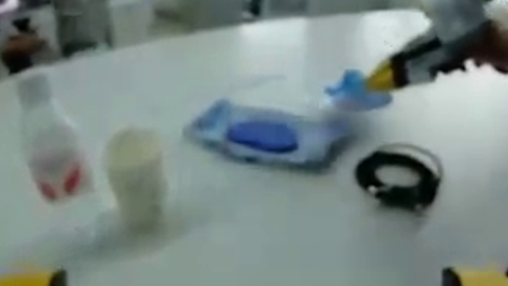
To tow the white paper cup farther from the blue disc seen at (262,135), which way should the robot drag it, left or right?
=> left
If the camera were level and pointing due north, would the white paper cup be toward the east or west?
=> west
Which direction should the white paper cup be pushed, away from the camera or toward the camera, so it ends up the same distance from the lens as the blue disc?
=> away from the camera
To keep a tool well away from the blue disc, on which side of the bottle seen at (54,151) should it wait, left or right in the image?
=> left
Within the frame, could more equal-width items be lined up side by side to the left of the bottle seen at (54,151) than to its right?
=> no
